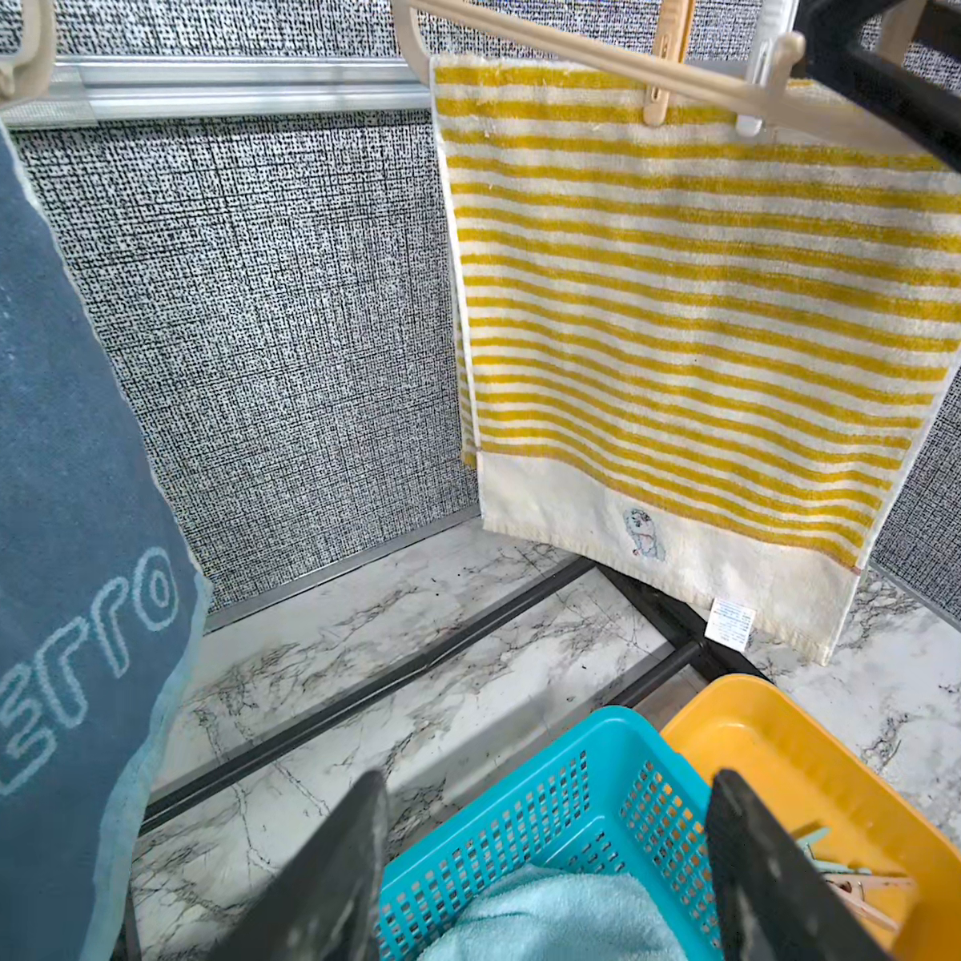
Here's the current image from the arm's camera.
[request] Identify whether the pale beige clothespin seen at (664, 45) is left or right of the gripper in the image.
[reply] Hmm, right.
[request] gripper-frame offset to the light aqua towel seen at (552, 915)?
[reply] It's 0.8 cm right, 34.7 cm down and 15.5 cm forward in the gripper's frame.
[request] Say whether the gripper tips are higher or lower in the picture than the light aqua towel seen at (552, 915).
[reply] The gripper tips are higher in the picture.
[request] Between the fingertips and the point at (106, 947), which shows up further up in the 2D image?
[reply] The fingertips are further up in the 2D image.
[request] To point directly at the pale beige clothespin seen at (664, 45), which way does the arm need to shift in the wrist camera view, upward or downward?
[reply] Up from the camera's view.
